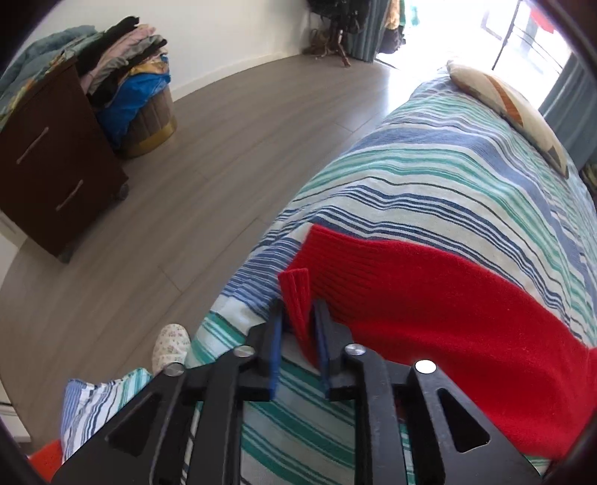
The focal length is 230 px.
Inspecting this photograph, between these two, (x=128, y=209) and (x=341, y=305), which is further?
(x=128, y=209)

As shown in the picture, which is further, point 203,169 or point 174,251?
point 203,169

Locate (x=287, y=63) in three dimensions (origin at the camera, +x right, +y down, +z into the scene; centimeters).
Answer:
(-5.5, -131.9, 125.5)

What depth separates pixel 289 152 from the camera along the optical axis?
30.91 inches

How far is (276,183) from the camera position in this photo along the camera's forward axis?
71.5cm

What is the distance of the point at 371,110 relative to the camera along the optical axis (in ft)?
3.305

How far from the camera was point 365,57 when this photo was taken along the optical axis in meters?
1.444

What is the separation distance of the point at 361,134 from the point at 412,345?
996mm

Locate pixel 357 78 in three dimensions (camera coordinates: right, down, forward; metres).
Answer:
(0.430, -1.166, 1.224)

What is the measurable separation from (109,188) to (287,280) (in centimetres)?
76.6

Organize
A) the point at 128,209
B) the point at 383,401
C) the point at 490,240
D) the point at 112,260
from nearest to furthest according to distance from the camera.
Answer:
the point at 383,401, the point at 490,240, the point at 112,260, the point at 128,209

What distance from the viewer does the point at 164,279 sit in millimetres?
544

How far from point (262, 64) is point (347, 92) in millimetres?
679

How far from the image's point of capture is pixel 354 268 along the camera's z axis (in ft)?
0.357

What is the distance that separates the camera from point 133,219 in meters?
0.609

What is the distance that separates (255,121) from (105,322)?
36.53 inches

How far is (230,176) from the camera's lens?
0.713m

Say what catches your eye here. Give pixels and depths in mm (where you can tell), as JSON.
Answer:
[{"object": "folded cuff", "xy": [296, 294], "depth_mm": 103}, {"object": "wooden floor", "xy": [186, 205], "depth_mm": 649}, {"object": "dark dresser", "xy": [49, 179]}]
